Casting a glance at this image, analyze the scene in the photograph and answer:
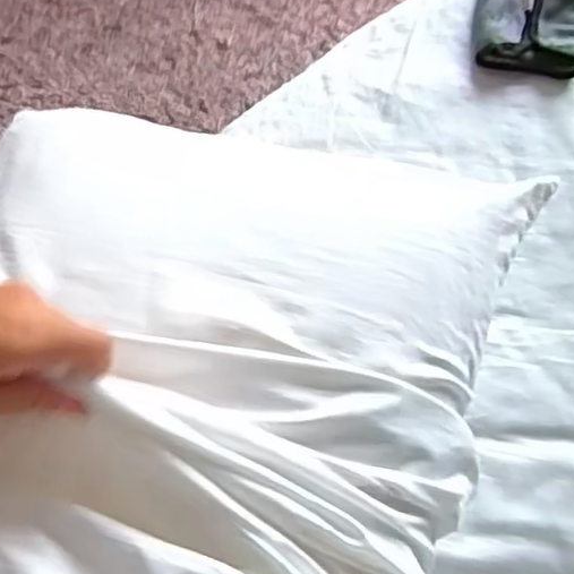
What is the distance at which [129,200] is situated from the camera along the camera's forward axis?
47.6 cm

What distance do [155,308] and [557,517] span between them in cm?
35.7

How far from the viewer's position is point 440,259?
460 millimetres

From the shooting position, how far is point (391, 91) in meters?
0.735

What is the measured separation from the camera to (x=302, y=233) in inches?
17.69

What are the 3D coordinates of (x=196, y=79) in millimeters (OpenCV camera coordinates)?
(-174, -388, 1313)

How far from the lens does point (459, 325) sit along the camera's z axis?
17.90 inches

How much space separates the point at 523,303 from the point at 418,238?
0.221 meters

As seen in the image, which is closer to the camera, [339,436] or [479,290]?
[339,436]

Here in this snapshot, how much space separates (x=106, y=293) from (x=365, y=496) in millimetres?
184

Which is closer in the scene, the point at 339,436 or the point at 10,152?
the point at 339,436

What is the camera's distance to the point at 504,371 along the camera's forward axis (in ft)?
2.011

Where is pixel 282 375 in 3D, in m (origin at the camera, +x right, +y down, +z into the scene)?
(-0.004, 0.048, 0.384)

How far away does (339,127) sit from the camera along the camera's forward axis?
2.338 feet

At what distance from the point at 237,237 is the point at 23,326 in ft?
0.580

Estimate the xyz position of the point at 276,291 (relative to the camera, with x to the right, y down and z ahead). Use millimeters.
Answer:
(-8, 3, 421)

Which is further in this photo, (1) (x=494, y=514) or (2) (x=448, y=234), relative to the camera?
(1) (x=494, y=514)

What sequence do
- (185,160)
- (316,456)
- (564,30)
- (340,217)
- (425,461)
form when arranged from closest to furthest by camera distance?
1. (316,456)
2. (425,461)
3. (340,217)
4. (185,160)
5. (564,30)

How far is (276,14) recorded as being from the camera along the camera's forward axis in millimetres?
1431

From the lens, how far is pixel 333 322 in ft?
1.357

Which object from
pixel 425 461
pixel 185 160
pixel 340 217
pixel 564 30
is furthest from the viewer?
pixel 564 30

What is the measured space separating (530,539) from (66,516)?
376 millimetres

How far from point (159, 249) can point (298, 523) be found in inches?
7.34
